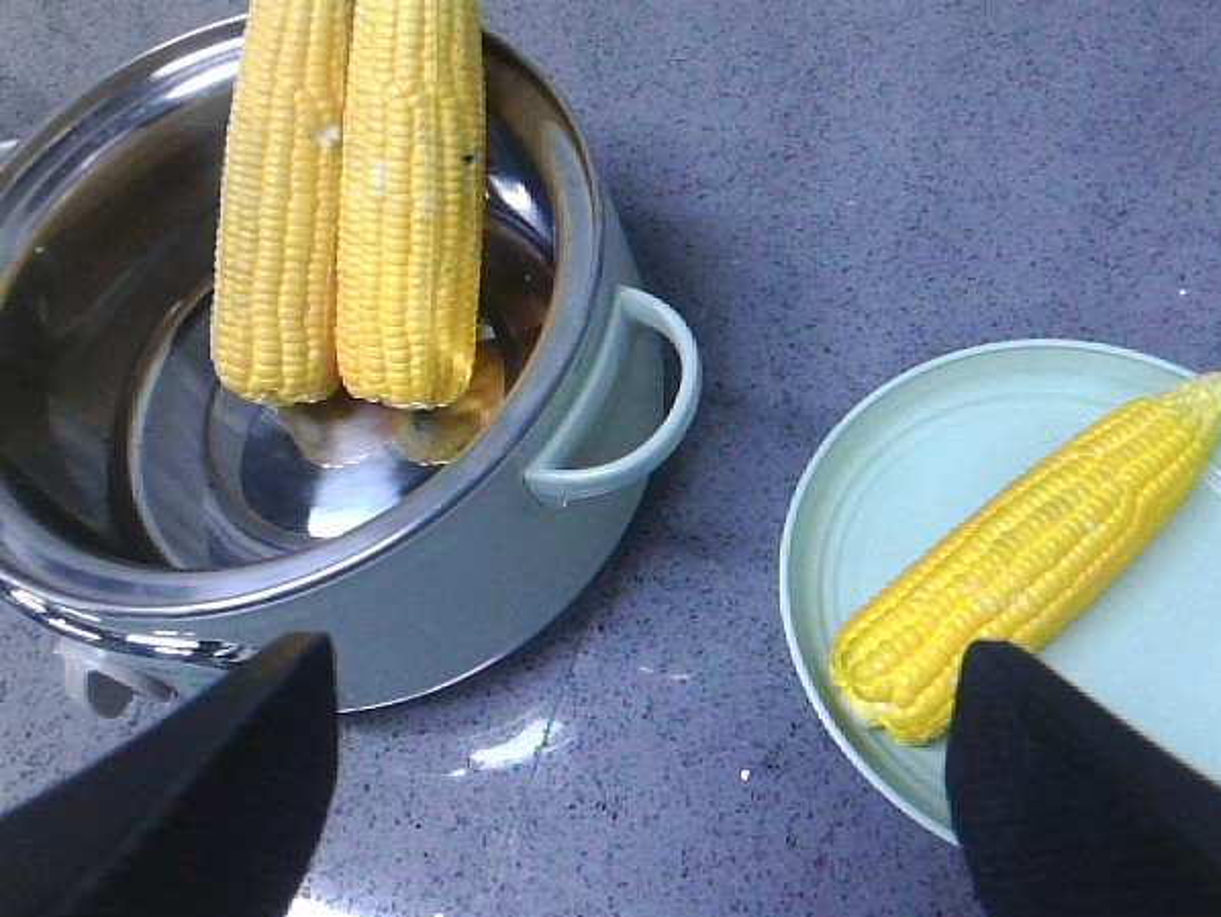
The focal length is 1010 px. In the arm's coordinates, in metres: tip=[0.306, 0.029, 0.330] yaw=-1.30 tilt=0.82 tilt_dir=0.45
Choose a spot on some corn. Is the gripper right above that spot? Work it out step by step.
Corn: at (1013, 572)
Going straight down, the gripper lands at: (774, 856)
Offset right in the image ≈ 0.084 m
Offset up in the image ≈ 0.083 m
Image right, in the arm's axes = (cos(yaw), sin(yaw)) = (cos(-1.30), sin(-1.30)) = (0.267, -0.964)
Image up, in the arm's axes = (-sin(yaw), cos(yaw)) = (0.964, 0.267)
Move = offset right * image right + offset up * image up = 0.084 * (0.267, -0.964) + 0.083 * (0.964, 0.267) = (0.102, -0.059) m
Goal = tip + move = (0.306, 0.029) + (0.102, -0.059) = (0.408, -0.030) m
Length of the move = sqrt(0.102^2 + (-0.059)^2) = 0.118 m
Lined up (within 0.02 m)? 0.118 >= 0.02, so no
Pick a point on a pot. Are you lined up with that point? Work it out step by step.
Pot: at (188, 521)
Going straight down, the gripper lands at: (774, 856)
Offset right in the image ≈ -0.220 m
Offset up in the image ≈ 0.119 m
Image right, in the arm's axes = (cos(yaw), sin(yaw)) = (cos(-1.30), sin(-1.30)) = (0.267, -0.964)
Image up, in the arm's axes = (-sin(yaw), cos(yaw)) = (0.964, 0.267)
Move = offset right * image right + offset up * image up = -0.220 * (0.267, -0.964) + 0.119 * (0.964, 0.267) = (0.056, 0.244) m
Goal = tip + move = (0.306, 0.029) + (0.056, 0.244) = (0.362, 0.273) m
Length of the move = sqrt(0.056^2 + 0.244^2) = 0.250 m
Lined up (within 0.02 m)? 0.250 >= 0.02, so no
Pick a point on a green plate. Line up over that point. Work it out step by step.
Green plate: at (1191, 648)
Going straight down, the gripper lands at: (774, 856)
Offset right in the image ≈ 0.149 m
Offset up in the image ≈ 0.068 m
Image right, in the arm's axes = (cos(yaw), sin(yaw)) = (cos(-1.30), sin(-1.30)) = (0.267, -0.964)
Image up, in the arm's axes = (-sin(yaw), cos(yaw)) = (0.964, 0.267)
Move = offset right * image right + offset up * image up = 0.149 * (0.267, -0.964) + 0.068 * (0.964, 0.267) = (0.105, -0.125) m
Goal = tip + move = (0.306, 0.029) + (0.105, -0.125) = (0.411, -0.096) m
Length of the move = sqrt(0.105^2 + (-0.125)^2) = 0.163 m
Already lined up (within 0.02 m)? 0.163 >= 0.02, so no
